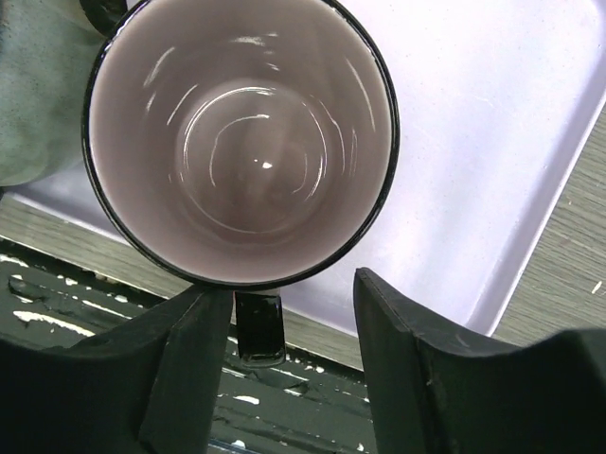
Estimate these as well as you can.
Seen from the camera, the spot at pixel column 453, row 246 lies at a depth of 20.3cm.
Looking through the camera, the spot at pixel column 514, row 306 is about 21.3cm away.
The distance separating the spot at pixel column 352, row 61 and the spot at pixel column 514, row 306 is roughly 17.8cm.
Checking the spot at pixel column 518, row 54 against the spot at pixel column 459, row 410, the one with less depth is the spot at pixel column 459, row 410.
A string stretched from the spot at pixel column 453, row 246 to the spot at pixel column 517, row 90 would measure 9.0cm.
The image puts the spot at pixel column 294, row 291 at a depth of 19.8cm.
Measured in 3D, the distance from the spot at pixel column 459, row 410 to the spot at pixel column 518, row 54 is 20.6cm.
